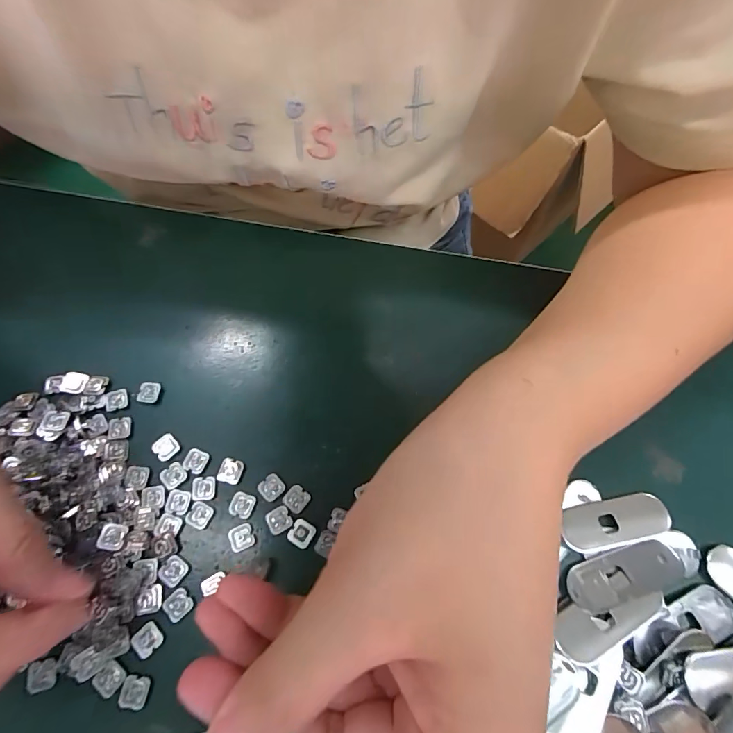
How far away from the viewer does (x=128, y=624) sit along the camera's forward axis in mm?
167

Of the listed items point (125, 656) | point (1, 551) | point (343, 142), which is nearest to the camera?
point (1, 551)

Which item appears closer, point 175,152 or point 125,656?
point 125,656

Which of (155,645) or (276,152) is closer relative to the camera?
(155,645)

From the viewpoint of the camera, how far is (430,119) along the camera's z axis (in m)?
0.20

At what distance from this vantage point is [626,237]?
0.606 ft

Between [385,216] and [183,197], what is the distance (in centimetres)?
14.1

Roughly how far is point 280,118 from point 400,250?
0.332ft

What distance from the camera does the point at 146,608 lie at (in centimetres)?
16.9

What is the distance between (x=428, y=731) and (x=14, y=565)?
0.441ft

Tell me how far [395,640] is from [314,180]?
0.21 m

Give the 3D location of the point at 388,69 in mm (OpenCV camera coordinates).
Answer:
(9, -128, 179)

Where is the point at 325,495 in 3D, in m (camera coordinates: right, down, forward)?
(-0.019, 0.059, 0.189)

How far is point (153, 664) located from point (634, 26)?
310 millimetres

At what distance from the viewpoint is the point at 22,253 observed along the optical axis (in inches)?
9.46

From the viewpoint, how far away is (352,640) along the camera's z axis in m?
0.09

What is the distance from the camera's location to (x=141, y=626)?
0.17 m

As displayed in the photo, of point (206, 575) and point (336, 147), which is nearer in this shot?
point (206, 575)

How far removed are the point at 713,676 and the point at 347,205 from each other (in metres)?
0.30

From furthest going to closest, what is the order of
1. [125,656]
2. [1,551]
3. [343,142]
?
[343,142], [125,656], [1,551]

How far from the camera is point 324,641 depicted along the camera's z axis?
91 millimetres

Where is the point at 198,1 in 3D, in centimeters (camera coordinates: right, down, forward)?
(-6.7, -14.5, 16.5)

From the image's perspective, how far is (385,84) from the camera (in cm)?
18.4
